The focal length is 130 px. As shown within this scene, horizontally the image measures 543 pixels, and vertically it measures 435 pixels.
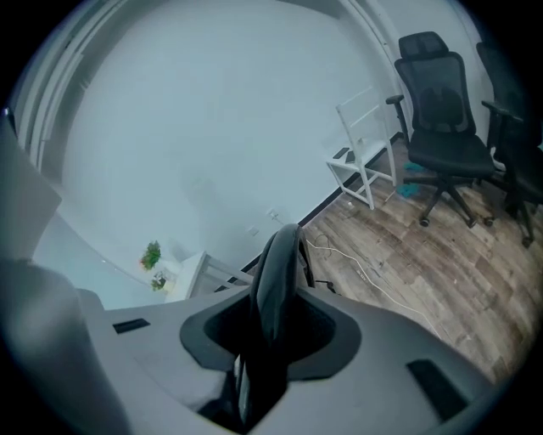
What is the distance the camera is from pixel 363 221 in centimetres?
95.3

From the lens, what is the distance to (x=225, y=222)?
1.152 meters

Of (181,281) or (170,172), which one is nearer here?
(181,281)

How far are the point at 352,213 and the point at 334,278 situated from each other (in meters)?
0.602

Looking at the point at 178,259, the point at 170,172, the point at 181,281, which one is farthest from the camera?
the point at 178,259

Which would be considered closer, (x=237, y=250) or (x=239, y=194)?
(x=239, y=194)

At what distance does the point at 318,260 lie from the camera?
3.419 ft

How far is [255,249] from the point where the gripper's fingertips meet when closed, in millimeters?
1337

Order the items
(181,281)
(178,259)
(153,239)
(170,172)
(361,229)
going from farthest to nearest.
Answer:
(178,259) > (153,239) > (361,229) > (170,172) > (181,281)

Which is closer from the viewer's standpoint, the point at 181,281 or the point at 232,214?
the point at 181,281

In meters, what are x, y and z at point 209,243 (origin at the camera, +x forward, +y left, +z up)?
(1.232, 0.633, -0.231)

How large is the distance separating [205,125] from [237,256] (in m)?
1.270

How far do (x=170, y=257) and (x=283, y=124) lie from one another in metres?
1.704

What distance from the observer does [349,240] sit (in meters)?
0.953

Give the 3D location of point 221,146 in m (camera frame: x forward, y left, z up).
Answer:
(0.825, 0.370, 0.543)

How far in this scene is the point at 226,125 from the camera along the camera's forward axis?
755 mm

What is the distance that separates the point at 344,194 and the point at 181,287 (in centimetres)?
163.6

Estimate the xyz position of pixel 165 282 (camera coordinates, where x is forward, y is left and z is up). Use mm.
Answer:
(777, 827, -481)

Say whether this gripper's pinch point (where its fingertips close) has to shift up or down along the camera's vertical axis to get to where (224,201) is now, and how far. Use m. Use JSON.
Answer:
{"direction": "up", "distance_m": 0.216}

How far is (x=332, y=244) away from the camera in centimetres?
104.1

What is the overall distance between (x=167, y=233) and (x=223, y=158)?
2.960ft

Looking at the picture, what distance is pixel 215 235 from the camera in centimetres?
120.1

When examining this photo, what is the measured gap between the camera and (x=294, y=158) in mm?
1000

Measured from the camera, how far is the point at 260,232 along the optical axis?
51.30 inches

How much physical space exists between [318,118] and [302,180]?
552 mm

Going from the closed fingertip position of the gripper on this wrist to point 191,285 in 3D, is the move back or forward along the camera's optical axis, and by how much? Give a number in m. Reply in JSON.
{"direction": "forward", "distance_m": 0.490}

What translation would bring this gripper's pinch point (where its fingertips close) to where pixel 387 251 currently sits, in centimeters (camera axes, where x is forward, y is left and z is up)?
(59.9, -81.5, -15.8)
